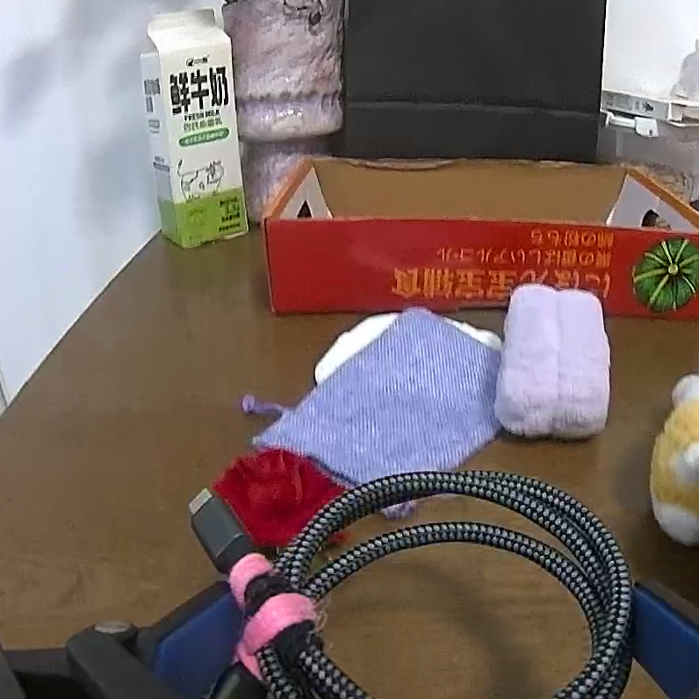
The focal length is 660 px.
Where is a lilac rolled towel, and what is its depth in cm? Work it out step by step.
Location: (556, 363)
Endpoints: (501, 357), (609, 370)
Size in pixels = √((609 - 501)² + (370 - 357)²) = 109 px
Physical size ≈ 5.4 cm
Depth = focal length × physical size / size in pixels = 660 × 5.4 / 109 = 32.7 cm
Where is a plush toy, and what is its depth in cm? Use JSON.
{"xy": [696, 459], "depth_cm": 24.1}
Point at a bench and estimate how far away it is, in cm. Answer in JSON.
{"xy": [90, 477], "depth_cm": 29.9}
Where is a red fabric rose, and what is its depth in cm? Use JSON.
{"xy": [266, 490], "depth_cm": 24.4}
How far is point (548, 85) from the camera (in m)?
0.58
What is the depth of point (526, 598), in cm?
24.6
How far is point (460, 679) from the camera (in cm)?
21.4
